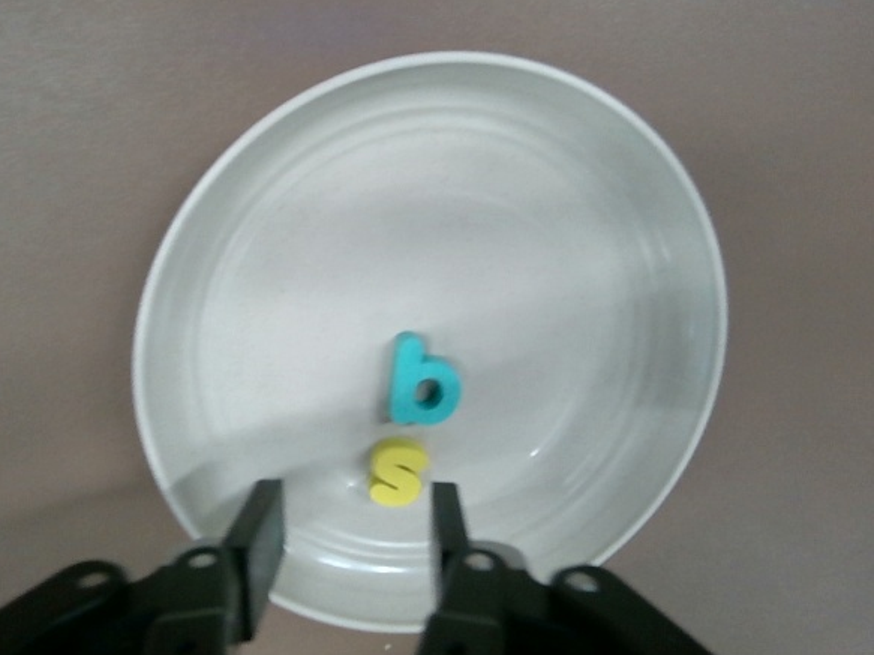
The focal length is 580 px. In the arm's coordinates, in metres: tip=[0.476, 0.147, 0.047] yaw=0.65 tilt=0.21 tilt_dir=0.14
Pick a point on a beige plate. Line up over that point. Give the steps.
Beige plate: pixel (634, 243)
Spot straight below the gripper: (342, 442)
Offset right in the image ≈ 0.105 m
Offset up in the image ≈ 0.070 m
Image right, in the arm's axes = (cos(yaw), sin(yaw)) = (cos(0.65), sin(0.65)) = (0.796, 0.605)
Image up, in the arm's axes = (-sin(yaw), cos(yaw)) = (-0.605, 0.796)
Move = offset right · image right + offset up · image up = 0.105 · (0.796, 0.605) + 0.070 · (-0.605, 0.796) = (0.041, 0.119) m
New position = tip + move = (0.476, 0.147) + (0.041, 0.119) = (0.517, 0.266) m
Length of the move = √(0.041² + 0.119²) = 0.126 m
Lined up before the move (within 0.02 m)? 0.126 ≥ 0.02, so no
